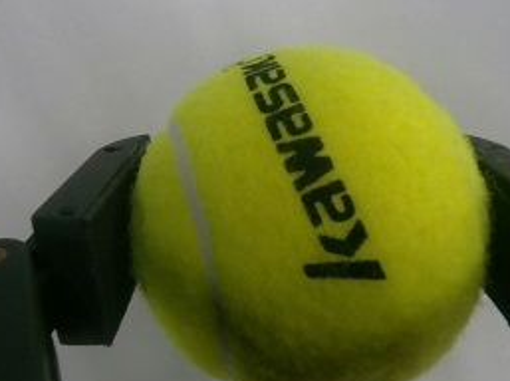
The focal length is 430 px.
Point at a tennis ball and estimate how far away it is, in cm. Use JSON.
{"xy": [310, 223], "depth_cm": 6.4}
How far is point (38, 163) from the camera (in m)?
0.145
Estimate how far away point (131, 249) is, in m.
0.082
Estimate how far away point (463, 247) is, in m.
0.068
